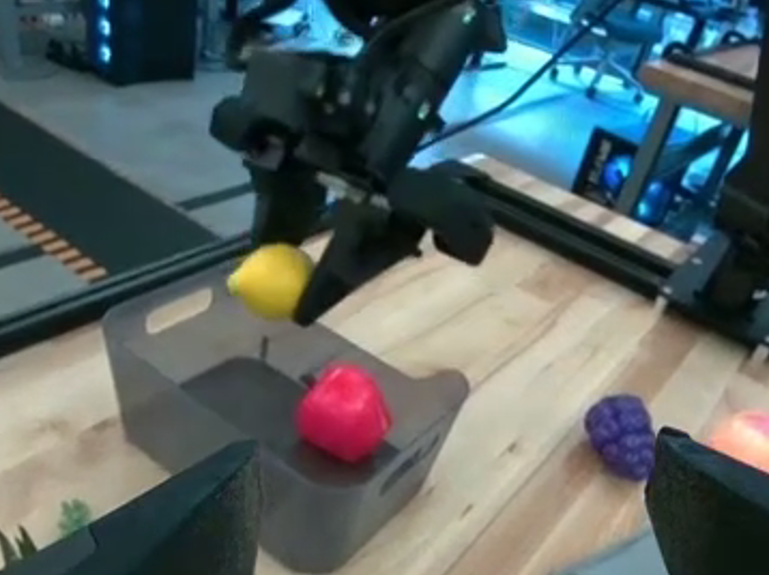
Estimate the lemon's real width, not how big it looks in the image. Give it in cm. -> 4 cm
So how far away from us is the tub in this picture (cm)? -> 48 cm
